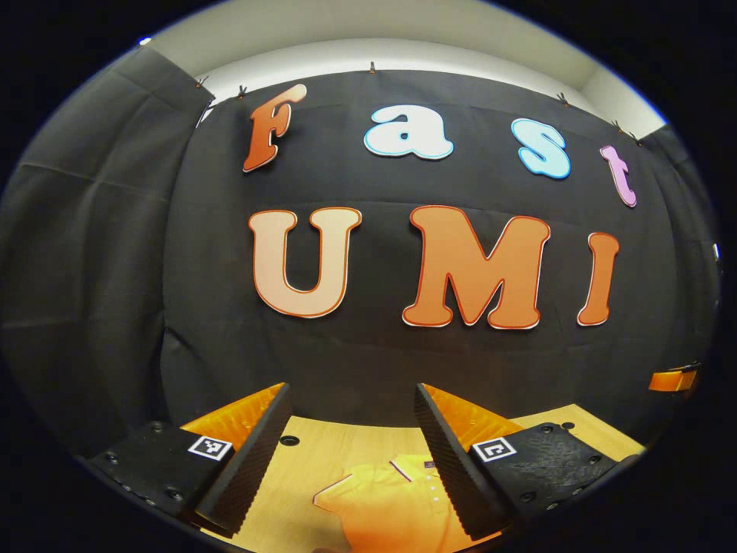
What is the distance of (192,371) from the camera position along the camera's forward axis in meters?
0.545

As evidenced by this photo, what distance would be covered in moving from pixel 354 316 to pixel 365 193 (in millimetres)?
338

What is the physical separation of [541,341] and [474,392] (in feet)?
0.786

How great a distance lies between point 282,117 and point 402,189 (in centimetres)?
47.7

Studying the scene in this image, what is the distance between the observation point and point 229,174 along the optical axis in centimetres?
61.3

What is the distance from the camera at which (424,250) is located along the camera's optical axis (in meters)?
0.552

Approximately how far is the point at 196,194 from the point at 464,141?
2.592 feet

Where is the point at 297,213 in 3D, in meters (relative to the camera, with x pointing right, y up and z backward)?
(-0.179, 0.182, -0.589)

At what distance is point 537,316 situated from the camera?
505mm

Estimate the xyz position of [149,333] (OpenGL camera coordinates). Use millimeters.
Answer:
(-634, -186, -480)

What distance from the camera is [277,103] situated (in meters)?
0.589

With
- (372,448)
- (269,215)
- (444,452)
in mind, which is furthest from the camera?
(269,215)

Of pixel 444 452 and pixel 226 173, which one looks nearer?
pixel 444 452

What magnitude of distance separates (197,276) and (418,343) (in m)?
0.631

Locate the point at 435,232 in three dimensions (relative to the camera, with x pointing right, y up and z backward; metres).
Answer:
(0.156, 0.116, -0.546)

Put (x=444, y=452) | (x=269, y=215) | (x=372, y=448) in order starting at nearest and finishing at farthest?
(x=444, y=452), (x=372, y=448), (x=269, y=215)

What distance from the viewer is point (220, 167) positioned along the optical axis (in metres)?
0.601

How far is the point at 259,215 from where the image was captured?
23.78 inches

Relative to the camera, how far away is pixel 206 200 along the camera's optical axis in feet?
1.915

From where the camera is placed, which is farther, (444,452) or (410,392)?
(410,392)

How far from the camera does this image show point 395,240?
22.14 inches

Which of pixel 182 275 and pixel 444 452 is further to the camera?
pixel 182 275

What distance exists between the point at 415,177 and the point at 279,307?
508 mm
